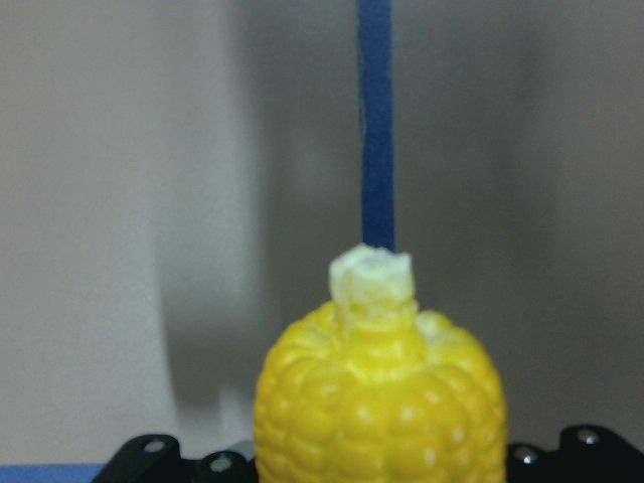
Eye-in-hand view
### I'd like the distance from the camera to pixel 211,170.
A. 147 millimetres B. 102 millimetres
A.

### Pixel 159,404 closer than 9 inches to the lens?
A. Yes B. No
A.

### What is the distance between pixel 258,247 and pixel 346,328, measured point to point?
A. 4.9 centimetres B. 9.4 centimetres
A.

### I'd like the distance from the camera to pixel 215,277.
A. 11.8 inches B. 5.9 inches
B.

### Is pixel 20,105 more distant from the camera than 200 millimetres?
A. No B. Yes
A.

